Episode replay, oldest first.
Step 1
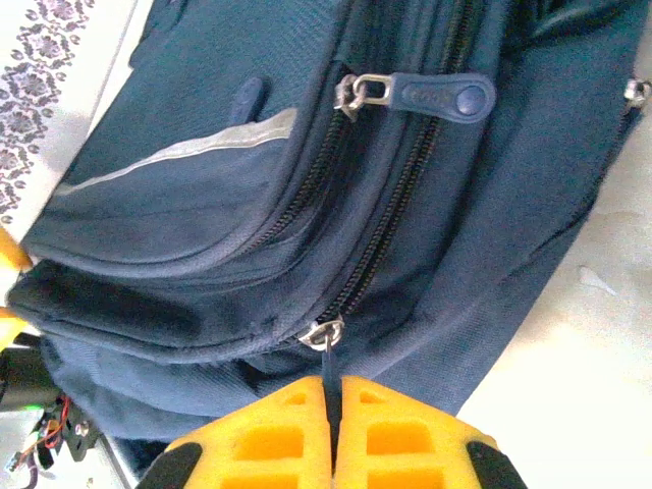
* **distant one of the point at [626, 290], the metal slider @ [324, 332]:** The point at [626, 290].
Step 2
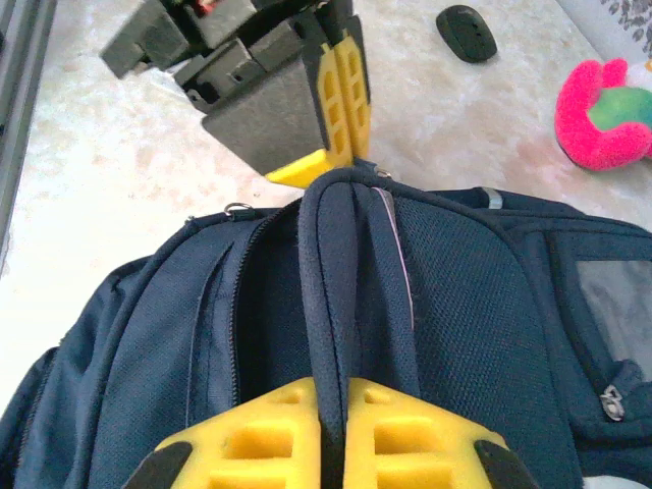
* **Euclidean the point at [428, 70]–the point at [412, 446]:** 50 cm.
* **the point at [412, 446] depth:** 7 cm.
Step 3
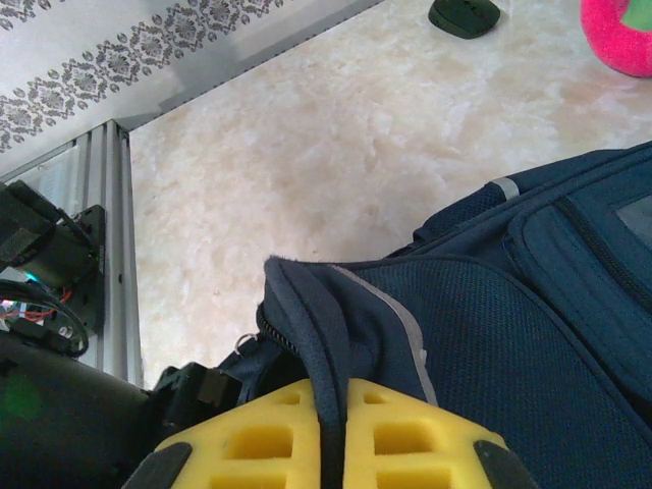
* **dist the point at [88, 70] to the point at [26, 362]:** 66 cm.
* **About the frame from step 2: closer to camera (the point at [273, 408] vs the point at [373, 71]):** The point at [273, 408].
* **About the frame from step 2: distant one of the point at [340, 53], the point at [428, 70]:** The point at [428, 70].
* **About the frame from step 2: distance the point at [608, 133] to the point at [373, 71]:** 26 cm.
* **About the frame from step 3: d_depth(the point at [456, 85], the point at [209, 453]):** 40 cm.
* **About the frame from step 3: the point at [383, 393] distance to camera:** 8 cm.
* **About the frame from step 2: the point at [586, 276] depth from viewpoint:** 25 cm.
